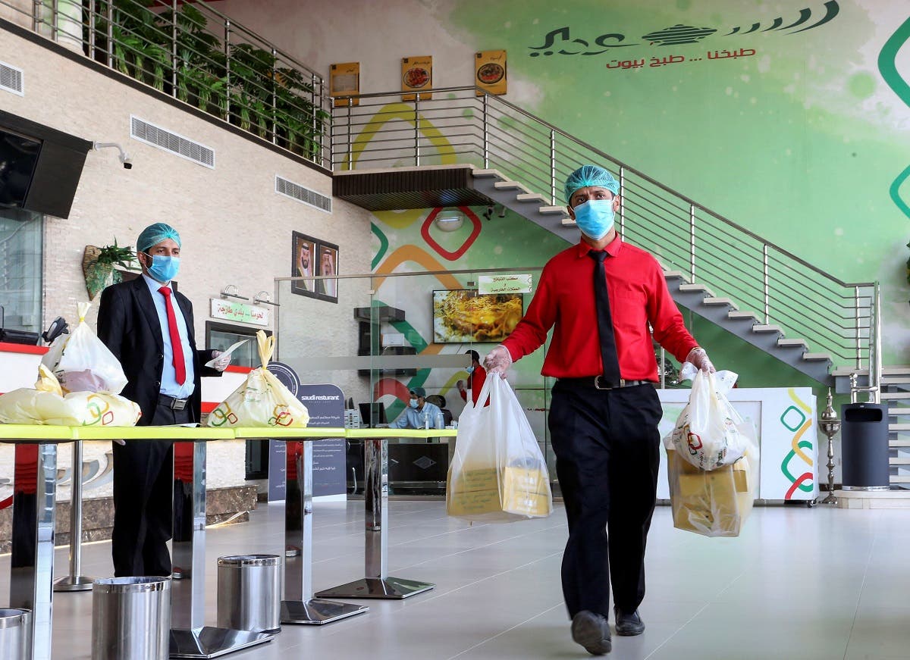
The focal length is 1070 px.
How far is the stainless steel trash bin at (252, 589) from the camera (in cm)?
355.1
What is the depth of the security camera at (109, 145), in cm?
882.8
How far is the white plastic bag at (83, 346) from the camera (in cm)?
313.3
